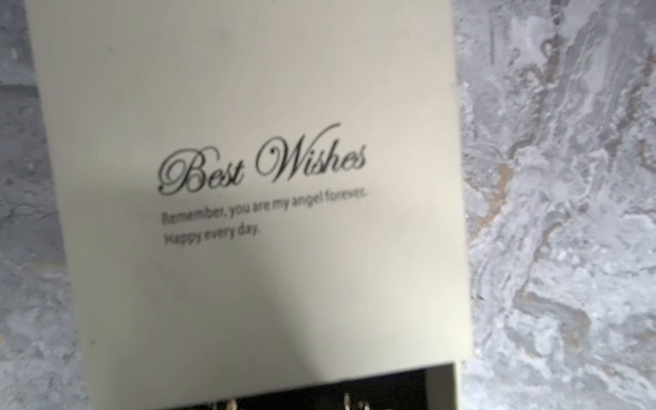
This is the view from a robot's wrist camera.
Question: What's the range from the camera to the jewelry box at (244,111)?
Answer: 73 mm.

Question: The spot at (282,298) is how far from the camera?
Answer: 78 mm.

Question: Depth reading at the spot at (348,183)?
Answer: 80 mm.

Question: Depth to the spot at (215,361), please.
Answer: 76 mm.

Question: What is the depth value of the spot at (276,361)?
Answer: 79 mm.

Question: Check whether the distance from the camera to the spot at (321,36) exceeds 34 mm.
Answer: Yes.

